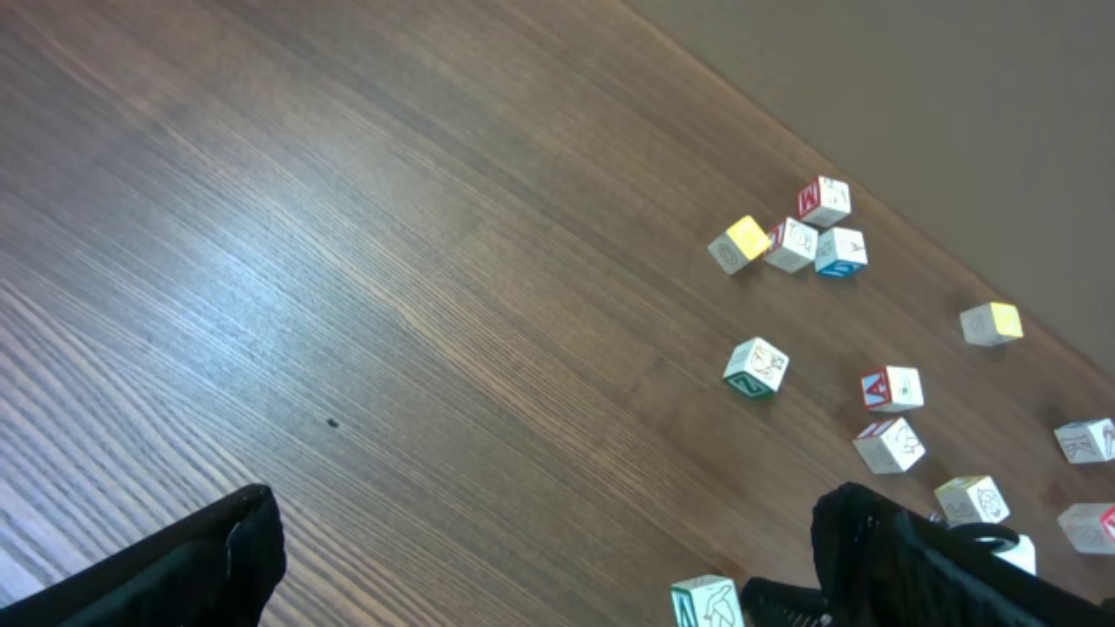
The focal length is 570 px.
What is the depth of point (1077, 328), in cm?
53.4
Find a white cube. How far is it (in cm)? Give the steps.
Location: (706, 598)
Endpoints: (673, 600), (737, 600)
Size in the image = 737 - 673 = 64 px
Real size ≈ 3.8 cm
Distance from the camera = focal length * real size / size in the image = 570 * 3.8 / 64 = 33.8 cm
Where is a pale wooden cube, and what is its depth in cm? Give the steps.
Location: (889, 444)
Endpoints: (866, 463), (912, 431)
Size in the image = sqrt((912 - 866)^2 + (463 - 431)^2) = 56 px
Real size ≈ 4.0 cm
Distance from the camera = focal length * real size / size in the image = 570 * 4.0 / 56 = 40.7 cm
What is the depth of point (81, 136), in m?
0.358
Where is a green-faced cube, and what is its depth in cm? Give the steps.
Location: (760, 363)
Endpoints: (731, 356), (781, 381)
Size in the image = sqrt((781 - 731)^2 + (381 - 356)^2) = 56 px
Real size ≈ 3.9 cm
Distance from the camera = focal length * real size / size in the image = 570 * 3.9 / 56 = 39.7 cm
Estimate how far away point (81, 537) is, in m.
0.290
